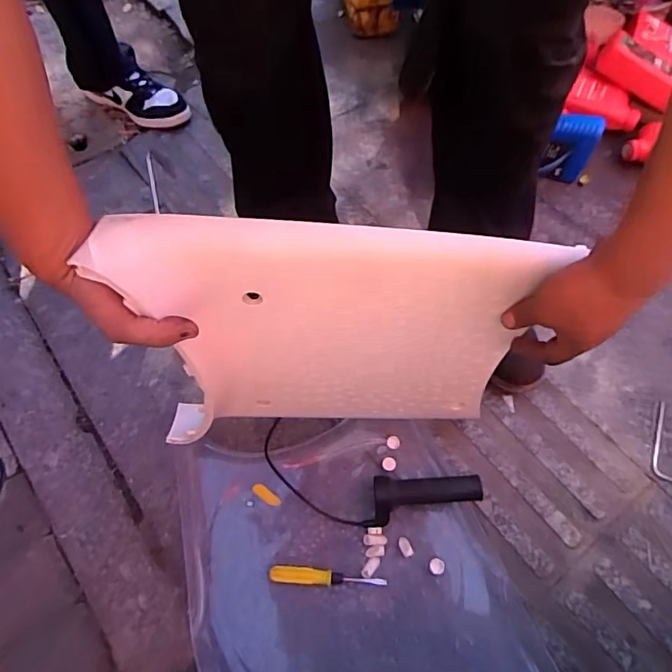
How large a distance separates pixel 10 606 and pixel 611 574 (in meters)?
0.786

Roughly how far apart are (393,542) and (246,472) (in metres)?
0.230

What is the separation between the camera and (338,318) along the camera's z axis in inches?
19.53

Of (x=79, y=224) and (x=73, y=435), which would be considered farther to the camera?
(x=73, y=435)

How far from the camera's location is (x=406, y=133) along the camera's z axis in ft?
3.541

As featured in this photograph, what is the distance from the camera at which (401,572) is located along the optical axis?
654 mm

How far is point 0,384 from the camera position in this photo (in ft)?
2.570

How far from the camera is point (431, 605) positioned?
62.9cm

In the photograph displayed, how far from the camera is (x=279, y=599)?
2.093 ft

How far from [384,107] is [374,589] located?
0.981 meters

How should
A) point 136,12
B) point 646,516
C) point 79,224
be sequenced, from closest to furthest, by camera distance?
1. point 79,224
2. point 646,516
3. point 136,12

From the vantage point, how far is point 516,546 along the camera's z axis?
672 mm

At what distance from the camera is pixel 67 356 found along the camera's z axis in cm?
81.0

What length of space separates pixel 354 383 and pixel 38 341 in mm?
562

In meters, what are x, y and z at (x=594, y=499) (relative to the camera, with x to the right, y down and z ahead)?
(0.369, 0.234, 0.704)

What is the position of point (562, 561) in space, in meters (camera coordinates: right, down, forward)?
(0.306, 0.304, 0.665)

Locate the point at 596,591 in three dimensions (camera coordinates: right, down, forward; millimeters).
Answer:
(343, 337, 650)

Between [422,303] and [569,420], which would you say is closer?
[422,303]

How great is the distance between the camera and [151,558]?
67.2 cm

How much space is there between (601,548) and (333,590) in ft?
1.215

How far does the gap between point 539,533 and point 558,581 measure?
6.1cm

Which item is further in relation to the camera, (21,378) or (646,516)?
(21,378)

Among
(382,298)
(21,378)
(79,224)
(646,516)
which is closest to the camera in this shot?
(79,224)
